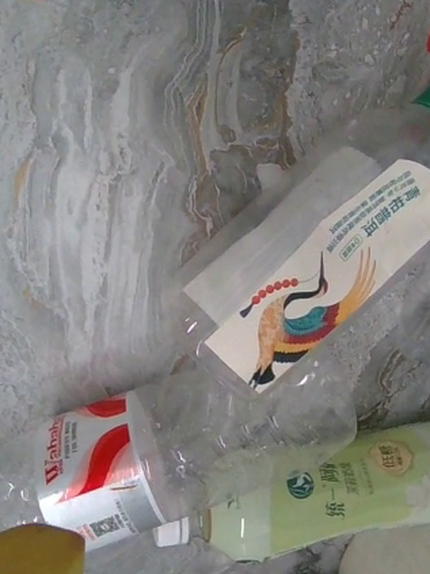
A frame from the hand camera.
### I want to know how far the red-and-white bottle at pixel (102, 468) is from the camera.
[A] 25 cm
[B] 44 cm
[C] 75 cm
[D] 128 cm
A

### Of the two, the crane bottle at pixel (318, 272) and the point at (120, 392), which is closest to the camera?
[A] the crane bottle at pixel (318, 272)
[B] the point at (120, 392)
A

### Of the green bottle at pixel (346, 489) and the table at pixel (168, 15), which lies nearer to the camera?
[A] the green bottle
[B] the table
B

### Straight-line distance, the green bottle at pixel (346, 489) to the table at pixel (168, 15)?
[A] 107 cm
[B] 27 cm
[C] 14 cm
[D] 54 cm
B

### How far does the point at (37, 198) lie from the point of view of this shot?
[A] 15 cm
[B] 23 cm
B

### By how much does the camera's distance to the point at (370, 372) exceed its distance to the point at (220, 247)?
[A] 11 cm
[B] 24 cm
A

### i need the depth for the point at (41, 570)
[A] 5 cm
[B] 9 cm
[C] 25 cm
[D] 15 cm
B

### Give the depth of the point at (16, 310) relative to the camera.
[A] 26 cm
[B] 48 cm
A

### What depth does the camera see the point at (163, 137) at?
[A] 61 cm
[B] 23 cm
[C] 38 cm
B

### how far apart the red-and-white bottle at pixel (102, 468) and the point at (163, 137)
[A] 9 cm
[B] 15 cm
B

